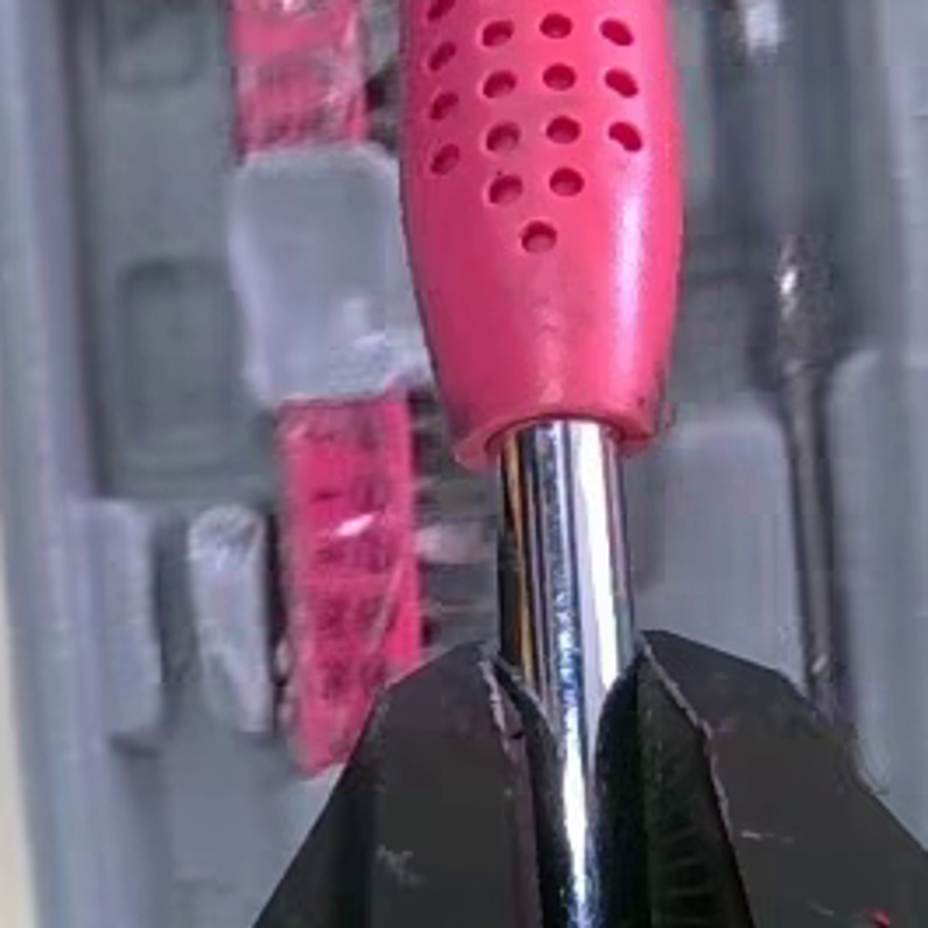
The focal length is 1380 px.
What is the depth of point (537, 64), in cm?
10.2
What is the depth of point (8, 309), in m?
0.175
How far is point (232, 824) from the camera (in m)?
0.182
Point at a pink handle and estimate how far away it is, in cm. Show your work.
Location: (537, 131)
Opposite edges: (408, 98), (670, 85)
Size in the image = sqrt((670 - 408)^2 + (98 - 85)^2) = 262 px
Real size ≈ 2.0 cm
Depth = focal length * real size / size in the image = 1380 * 2.0 / 262 = 10.5 cm
